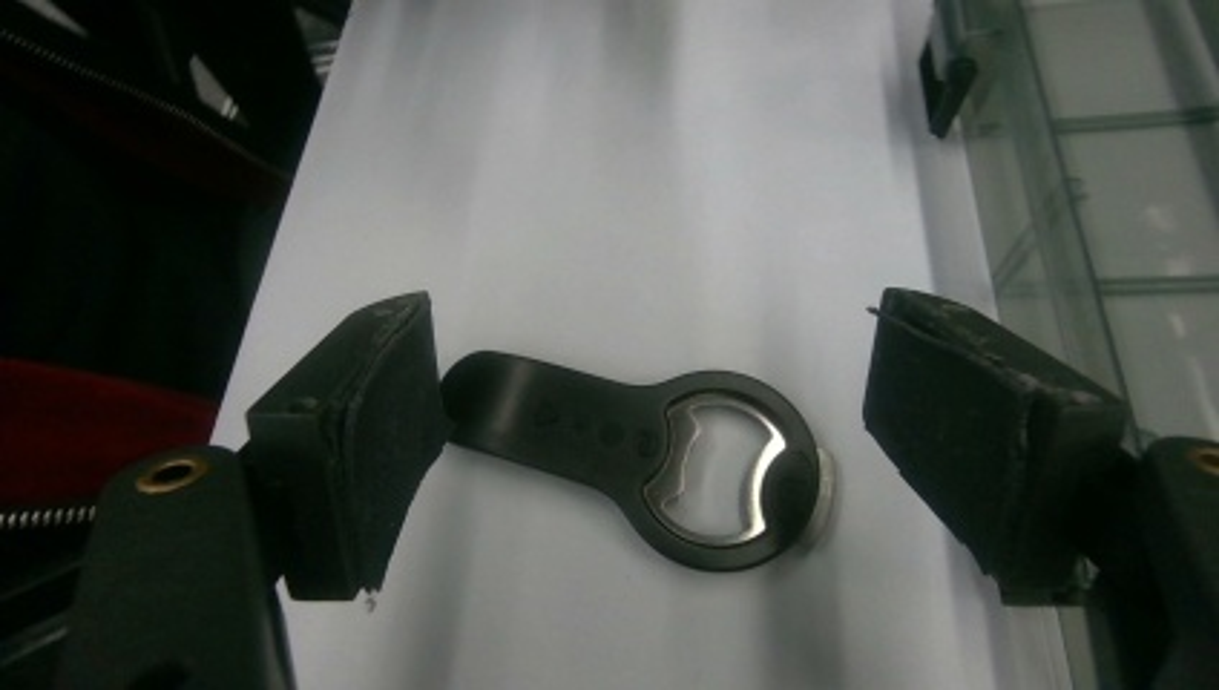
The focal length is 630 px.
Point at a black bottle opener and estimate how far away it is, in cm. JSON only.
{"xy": [585, 426], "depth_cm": 14.7}
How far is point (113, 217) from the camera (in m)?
0.251
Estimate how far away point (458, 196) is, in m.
0.198
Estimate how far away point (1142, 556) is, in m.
0.063
